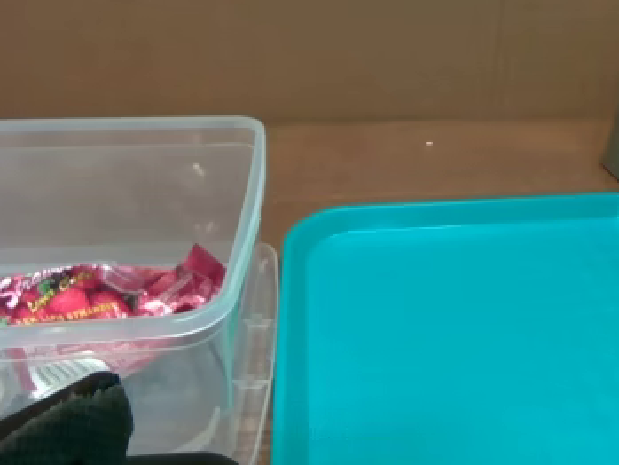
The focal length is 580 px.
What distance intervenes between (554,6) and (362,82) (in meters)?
0.212

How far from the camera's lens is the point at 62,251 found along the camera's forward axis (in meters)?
0.415

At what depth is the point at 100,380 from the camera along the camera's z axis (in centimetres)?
9.7

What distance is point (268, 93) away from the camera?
0.610m

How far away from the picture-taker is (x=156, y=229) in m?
0.399

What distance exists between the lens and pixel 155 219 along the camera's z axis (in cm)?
39.5

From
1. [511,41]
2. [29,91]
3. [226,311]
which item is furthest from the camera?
[29,91]

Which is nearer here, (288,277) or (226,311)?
(226,311)

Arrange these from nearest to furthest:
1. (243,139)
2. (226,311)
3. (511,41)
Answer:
(226,311) → (243,139) → (511,41)

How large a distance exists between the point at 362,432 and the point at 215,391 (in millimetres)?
83

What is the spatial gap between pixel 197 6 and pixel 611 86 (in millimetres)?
440

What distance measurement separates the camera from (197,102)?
2.031 feet

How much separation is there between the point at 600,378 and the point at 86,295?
0.916 feet

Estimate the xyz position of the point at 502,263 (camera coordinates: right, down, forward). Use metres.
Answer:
(0.136, 0.022, 0.391)

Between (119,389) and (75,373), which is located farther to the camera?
(75,373)

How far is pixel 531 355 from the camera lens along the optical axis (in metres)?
0.319

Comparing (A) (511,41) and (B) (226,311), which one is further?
(A) (511,41)

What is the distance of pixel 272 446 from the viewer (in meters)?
0.278

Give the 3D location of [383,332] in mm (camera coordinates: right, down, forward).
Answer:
(45, 60, 346)

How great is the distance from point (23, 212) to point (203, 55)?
10.43 inches

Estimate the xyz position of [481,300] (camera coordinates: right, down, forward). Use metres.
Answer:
(0.111, 0.044, 0.362)

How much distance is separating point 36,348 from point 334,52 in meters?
0.447

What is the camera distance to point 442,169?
518 millimetres
